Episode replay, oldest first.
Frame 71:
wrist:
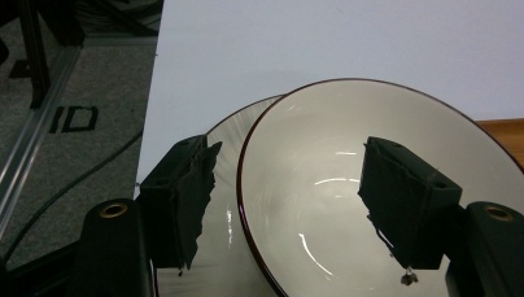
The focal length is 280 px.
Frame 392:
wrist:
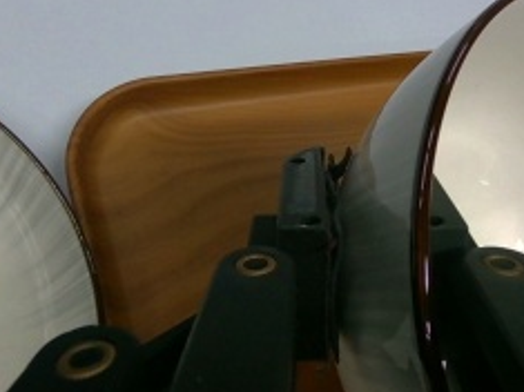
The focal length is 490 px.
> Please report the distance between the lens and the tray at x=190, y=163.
179 mm.
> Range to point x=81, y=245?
132 mm.
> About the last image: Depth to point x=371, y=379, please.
80 mm.
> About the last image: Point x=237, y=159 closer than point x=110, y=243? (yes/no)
No.
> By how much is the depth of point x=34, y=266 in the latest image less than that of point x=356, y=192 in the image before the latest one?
37 mm.
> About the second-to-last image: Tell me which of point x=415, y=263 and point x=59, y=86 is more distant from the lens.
Point x=59, y=86.
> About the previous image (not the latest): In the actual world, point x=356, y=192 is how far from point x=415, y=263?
99 mm.
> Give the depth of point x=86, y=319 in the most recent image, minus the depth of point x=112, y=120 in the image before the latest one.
-855 mm.
